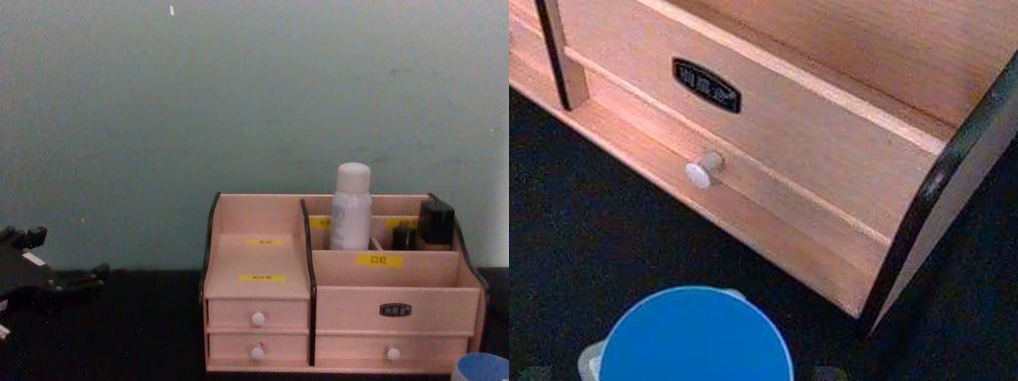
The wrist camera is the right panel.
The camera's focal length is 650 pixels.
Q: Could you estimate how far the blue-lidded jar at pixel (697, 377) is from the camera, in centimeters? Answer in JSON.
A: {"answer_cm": 17.1}
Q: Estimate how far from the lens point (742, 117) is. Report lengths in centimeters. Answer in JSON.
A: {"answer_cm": 22.4}
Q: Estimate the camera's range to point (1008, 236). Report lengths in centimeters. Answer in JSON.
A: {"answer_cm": 27.7}
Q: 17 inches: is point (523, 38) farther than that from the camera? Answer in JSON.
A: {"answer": false}
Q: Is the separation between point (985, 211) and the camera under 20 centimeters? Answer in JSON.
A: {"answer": false}
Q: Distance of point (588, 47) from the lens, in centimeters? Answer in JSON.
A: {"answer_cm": 25.6}
